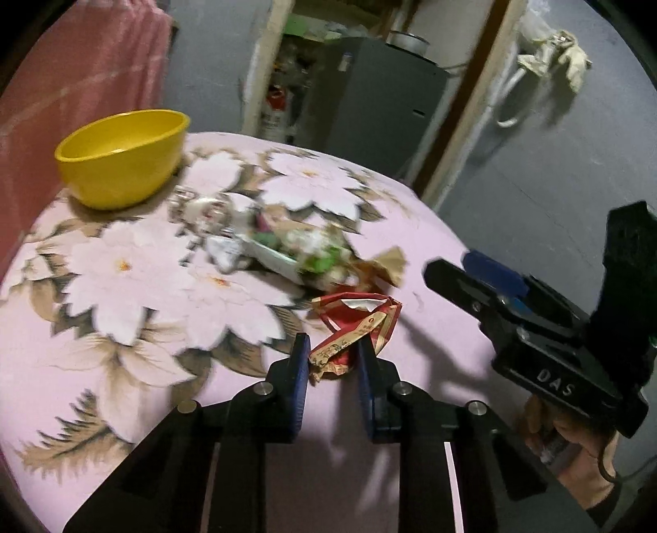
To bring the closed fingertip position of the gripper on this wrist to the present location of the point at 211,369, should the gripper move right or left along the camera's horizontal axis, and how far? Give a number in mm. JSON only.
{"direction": "left", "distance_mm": 54}

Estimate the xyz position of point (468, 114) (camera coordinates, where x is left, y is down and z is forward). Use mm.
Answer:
(-485, -566, 647)

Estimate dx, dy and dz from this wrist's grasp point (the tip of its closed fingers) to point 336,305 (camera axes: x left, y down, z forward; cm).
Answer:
(-0.4, -1.9, 0.5)

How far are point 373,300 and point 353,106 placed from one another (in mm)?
1018

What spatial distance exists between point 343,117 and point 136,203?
0.959 meters

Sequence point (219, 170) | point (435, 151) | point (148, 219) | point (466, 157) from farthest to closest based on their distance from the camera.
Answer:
point (435, 151), point (466, 157), point (219, 170), point (148, 219)

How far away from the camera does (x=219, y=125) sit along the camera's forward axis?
503 mm

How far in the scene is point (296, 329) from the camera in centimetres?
13.8

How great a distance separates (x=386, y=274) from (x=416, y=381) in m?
0.068

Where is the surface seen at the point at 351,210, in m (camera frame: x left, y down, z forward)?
(-0.020, -0.061, 0.229)

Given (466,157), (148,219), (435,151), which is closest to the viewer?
(148,219)

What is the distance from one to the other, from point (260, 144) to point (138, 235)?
179mm

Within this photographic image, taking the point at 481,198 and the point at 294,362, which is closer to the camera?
the point at 294,362

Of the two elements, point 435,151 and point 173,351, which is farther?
point 435,151

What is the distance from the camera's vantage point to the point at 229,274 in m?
0.155

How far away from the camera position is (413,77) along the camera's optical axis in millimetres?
797

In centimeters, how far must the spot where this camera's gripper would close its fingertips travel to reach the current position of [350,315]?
1.8

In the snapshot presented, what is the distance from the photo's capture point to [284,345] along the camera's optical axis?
12.7cm

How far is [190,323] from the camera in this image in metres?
0.117

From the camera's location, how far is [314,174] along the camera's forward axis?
0.234 metres

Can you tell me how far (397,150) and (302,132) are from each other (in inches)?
21.23

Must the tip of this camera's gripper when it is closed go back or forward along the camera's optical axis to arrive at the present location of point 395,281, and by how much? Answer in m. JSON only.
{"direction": "forward", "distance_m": 0.021}

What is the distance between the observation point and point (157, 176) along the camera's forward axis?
0.159 m

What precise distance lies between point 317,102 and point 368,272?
1.214 metres

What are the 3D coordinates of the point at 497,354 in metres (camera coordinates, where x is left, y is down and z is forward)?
(-0.067, 0.031, 0.081)

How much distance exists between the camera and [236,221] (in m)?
0.156

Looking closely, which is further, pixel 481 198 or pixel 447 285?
pixel 481 198
